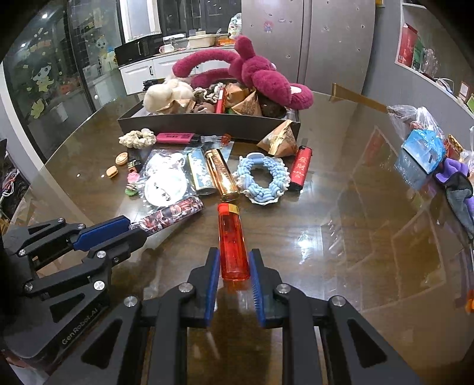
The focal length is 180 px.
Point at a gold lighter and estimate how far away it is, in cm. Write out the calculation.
Pixel: (222, 175)
Endpoints: (212, 179), (229, 171)
Size in the image = √((229 - 212)² + (179 - 171)²) = 19 px
Real size ≈ 2.2 cm
Depth = focal length · real size / size in the image = 180 · 2.2 / 19 = 20.8 cm
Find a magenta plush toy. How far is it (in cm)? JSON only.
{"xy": [258, 77], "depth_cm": 23.0}
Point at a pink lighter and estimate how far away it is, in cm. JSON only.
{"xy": [175, 138], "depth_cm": 25.6}
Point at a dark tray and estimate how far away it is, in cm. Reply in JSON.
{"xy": [207, 124], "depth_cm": 24.7}
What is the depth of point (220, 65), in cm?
129.5
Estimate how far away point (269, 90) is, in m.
0.222
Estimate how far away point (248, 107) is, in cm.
25.3
